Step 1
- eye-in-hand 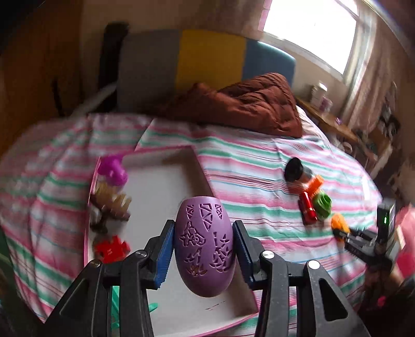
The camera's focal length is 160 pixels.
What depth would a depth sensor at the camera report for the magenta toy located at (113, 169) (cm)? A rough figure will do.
24 cm
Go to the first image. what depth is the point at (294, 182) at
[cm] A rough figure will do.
34 cm
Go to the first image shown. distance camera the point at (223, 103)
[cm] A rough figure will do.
38 cm
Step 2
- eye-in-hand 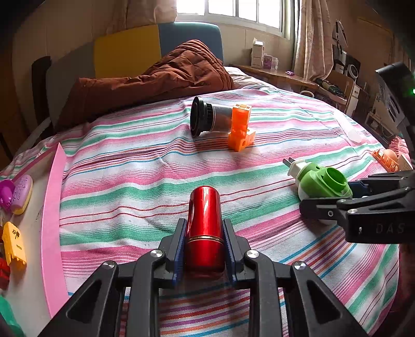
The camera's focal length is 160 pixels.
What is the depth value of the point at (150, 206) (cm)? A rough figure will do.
14 cm
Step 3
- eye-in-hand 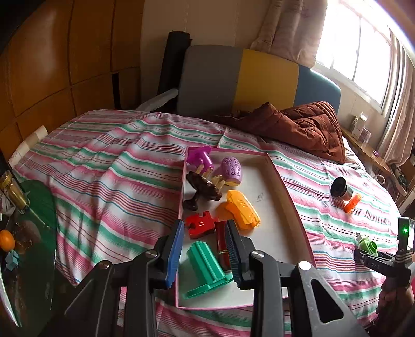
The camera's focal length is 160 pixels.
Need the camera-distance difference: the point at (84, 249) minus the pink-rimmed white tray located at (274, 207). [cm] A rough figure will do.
-10 cm
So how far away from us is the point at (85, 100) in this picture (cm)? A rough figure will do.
70 cm
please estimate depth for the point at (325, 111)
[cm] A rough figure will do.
54 cm
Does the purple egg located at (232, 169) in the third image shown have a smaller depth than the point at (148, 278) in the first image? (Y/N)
N
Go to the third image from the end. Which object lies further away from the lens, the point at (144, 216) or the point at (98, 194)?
the point at (144, 216)
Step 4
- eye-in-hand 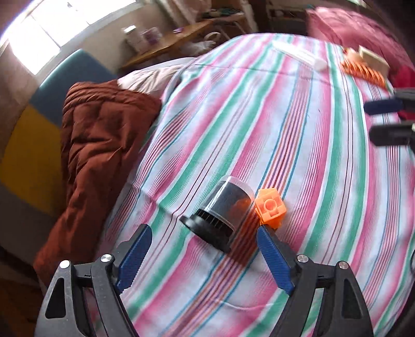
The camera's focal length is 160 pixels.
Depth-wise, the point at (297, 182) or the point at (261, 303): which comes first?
the point at (261, 303)
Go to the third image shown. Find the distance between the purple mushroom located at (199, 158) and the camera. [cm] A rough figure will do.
31 cm
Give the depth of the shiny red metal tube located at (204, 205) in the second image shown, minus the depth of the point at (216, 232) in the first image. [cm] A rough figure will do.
2 cm
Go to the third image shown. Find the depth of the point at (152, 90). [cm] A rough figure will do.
125 cm
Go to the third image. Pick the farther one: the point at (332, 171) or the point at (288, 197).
the point at (332, 171)
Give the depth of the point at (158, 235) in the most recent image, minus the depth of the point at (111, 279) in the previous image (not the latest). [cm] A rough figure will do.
13 cm
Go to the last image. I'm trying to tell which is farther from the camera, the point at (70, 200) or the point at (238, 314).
the point at (70, 200)
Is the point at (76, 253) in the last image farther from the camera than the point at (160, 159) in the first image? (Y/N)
N
